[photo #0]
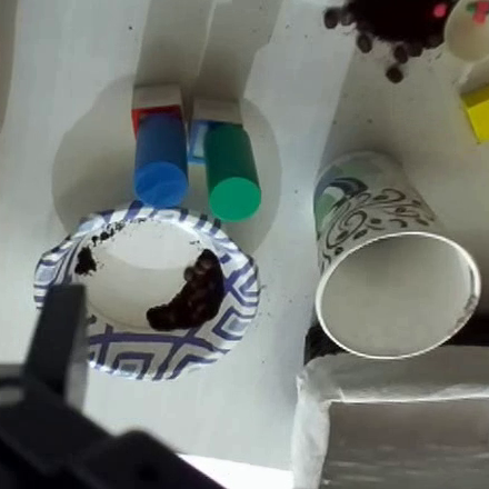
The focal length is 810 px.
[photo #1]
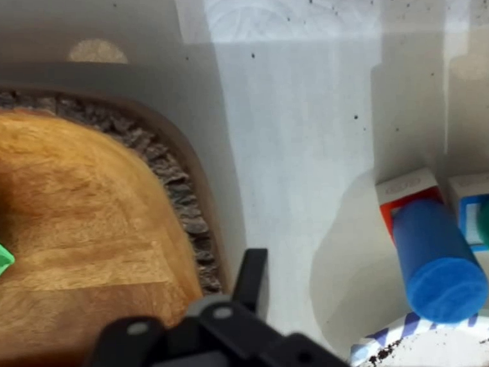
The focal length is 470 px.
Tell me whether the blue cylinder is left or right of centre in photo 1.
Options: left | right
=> right
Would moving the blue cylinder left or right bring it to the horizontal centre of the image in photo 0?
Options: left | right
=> right
